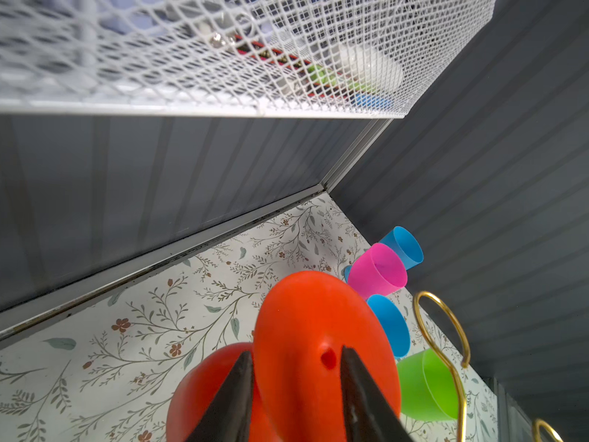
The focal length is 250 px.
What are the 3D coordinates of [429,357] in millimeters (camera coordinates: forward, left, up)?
(386, -212, -199)

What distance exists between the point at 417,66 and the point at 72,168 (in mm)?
337

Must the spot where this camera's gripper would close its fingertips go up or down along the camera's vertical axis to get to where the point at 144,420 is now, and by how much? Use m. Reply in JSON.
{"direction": "down", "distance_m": 0.167}

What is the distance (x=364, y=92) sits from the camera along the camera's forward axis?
0.198 metres

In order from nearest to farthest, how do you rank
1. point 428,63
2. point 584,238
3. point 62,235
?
point 428,63 → point 62,235 → point 584,238

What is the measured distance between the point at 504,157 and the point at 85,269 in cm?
82.7

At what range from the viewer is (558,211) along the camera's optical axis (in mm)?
534

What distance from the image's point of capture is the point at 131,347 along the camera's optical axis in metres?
0.320

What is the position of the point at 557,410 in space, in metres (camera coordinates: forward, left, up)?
(0.639, -0.689, -0.462)

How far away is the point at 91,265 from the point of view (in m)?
0.344

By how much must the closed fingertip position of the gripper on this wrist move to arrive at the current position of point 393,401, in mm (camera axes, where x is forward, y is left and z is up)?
(9, -41, -20)

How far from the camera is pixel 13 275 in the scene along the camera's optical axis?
266 millimetres

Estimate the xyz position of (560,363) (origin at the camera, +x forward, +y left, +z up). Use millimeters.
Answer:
(606, -661, -330)

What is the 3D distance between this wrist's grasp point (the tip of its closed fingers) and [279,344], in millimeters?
9

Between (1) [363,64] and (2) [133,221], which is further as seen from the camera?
(2) [133,221]

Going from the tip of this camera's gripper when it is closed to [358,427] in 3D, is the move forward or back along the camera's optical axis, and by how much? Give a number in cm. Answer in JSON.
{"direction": "back", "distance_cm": 2.2}

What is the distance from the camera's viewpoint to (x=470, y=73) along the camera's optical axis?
1.841ft

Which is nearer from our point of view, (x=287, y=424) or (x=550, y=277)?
(x=287, y=424)

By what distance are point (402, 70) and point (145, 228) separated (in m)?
0.378

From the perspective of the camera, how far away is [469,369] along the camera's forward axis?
663mm

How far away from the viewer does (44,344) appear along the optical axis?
0.281 m

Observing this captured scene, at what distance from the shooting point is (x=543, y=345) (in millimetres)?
617

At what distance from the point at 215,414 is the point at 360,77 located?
243mm

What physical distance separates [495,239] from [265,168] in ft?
1.945

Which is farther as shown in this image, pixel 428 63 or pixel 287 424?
pixel 428 63

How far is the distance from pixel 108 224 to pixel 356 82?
0.318 meters

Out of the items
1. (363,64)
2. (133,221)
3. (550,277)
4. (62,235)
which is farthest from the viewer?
(550,277)
